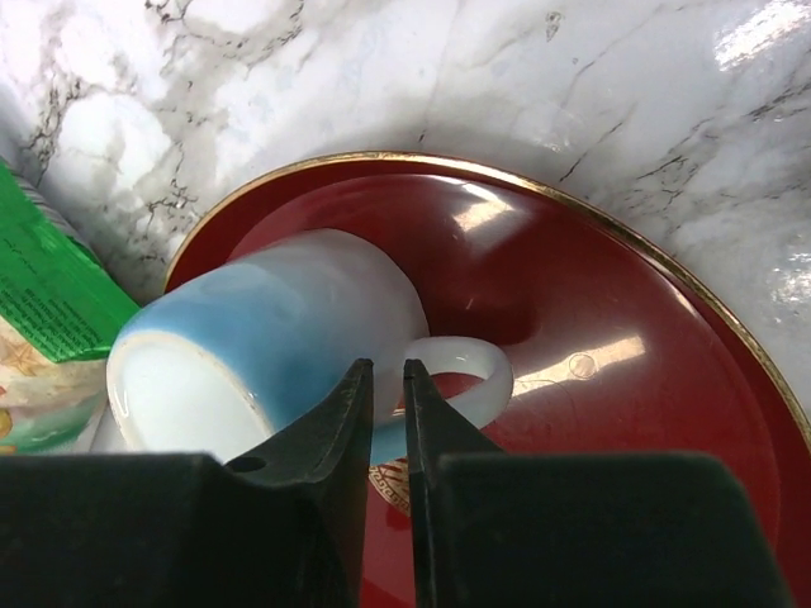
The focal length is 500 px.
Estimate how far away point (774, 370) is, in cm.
13.7
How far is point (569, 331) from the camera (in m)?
0.183
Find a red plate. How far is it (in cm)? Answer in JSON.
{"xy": [629, 355], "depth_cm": 17.7}
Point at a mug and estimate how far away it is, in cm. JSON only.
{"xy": [232, 355], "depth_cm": 13.5}
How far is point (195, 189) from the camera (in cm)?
23.7
